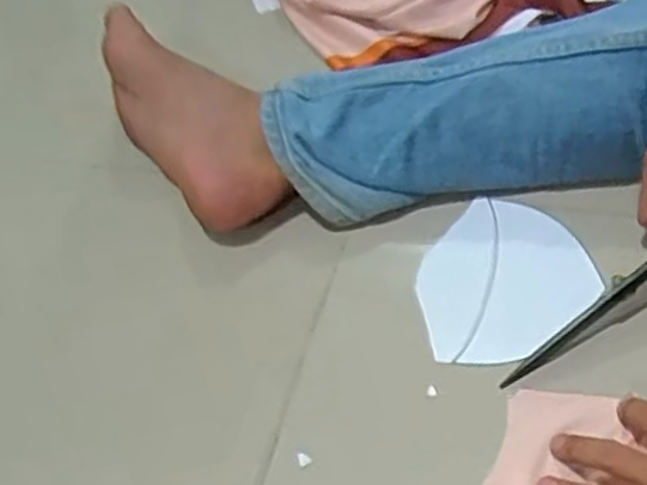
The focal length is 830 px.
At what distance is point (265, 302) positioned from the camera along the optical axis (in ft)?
2.065

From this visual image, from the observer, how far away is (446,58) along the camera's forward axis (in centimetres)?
63.7

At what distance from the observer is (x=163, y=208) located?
696mm

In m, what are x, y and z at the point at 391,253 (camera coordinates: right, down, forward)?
(0.052, 0.008, 0.612)

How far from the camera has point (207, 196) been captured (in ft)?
2.023

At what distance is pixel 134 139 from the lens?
0.737 metres

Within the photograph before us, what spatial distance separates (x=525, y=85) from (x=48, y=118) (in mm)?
402

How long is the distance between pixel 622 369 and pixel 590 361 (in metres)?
0.021

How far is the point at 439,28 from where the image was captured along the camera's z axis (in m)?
0.774

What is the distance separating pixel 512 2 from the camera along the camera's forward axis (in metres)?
0.759

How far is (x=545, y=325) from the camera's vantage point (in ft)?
1.801

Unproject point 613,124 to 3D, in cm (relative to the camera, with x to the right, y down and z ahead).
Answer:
(20.9, -8.6, 57.4)

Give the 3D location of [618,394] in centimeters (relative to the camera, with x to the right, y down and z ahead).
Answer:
(18.6, 9.6, 49.7)

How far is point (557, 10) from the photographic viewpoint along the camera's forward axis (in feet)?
2.506
